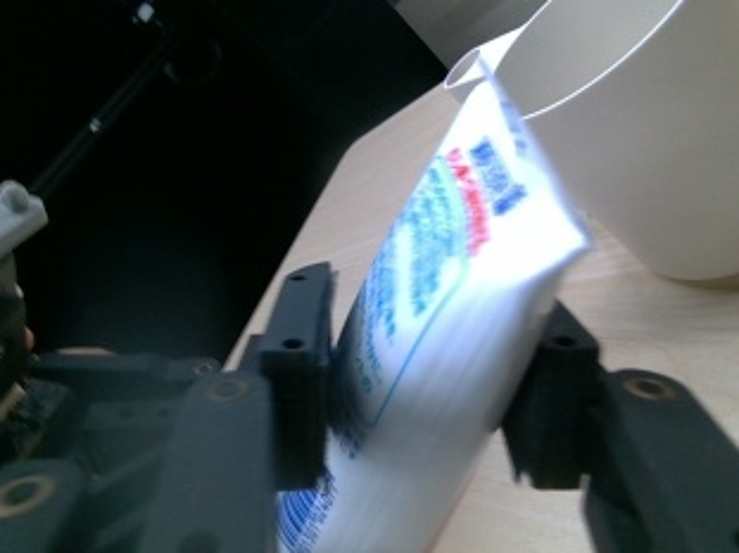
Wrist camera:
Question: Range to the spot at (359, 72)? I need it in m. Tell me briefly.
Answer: The camera is separated from the spot at (359, 72) by 1.481 m.

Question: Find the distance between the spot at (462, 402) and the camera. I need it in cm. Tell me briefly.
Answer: The spot at (462, 402) is at a depth of 8.4 cm.

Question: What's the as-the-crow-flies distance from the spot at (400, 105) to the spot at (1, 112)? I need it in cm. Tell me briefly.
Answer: The real-world distance between the spot at (400, 105) and the spot at (1, 112) is approximately 100.9 cm.

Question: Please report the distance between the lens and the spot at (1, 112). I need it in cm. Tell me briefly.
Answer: The camera sees the spot at (1, 112) at a depth of 112.4 cm.

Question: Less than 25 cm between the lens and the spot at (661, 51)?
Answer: Yes

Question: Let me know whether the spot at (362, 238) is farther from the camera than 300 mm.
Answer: Yes

